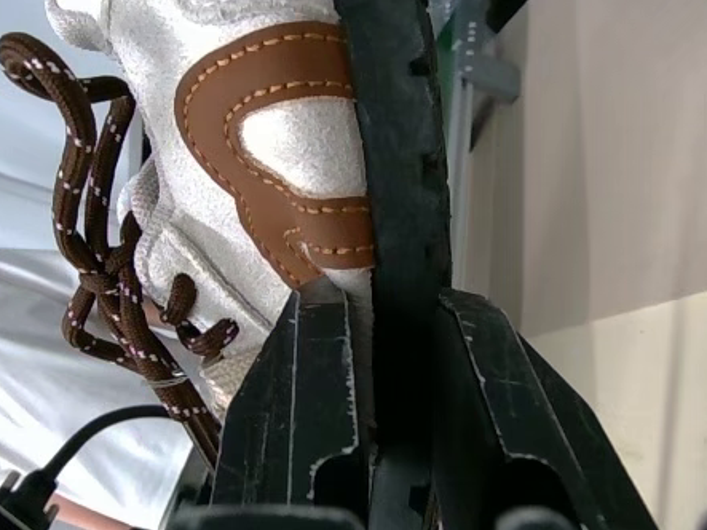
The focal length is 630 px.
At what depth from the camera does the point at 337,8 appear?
8.7 centimetres

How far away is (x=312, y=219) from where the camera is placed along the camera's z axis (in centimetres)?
9.3

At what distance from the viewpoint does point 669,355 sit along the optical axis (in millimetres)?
314

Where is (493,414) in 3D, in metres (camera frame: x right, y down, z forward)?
(0.015, 0.016, 0.067)

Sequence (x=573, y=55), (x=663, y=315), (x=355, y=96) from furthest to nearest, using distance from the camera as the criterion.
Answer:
(x=573, y=55) → (x=663, y=315) → (x=355, y=96)

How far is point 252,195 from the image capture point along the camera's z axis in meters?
0.100

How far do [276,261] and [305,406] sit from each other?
0.138 feet

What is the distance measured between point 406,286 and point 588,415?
0.104 feet

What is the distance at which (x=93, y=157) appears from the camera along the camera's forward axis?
130mm

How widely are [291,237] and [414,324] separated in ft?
0.077

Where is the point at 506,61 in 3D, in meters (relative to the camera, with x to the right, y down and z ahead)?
(0.150, -0.199, 0.620)

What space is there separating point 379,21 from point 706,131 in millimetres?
317

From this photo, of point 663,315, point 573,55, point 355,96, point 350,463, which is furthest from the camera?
point 573,55

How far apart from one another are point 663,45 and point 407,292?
38.5cm

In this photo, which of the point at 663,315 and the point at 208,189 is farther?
the point at 663,315

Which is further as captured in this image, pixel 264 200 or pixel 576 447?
pixel 264 200

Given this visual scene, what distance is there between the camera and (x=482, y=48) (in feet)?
1.986

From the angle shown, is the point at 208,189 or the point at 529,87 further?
the point at 529,87

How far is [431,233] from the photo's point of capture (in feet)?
0.301

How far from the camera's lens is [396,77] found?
0.089m

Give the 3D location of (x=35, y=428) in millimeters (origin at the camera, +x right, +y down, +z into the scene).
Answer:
(-468, 241, 915)

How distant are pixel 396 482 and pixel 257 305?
0.131ft

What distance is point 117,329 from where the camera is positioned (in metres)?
0.142
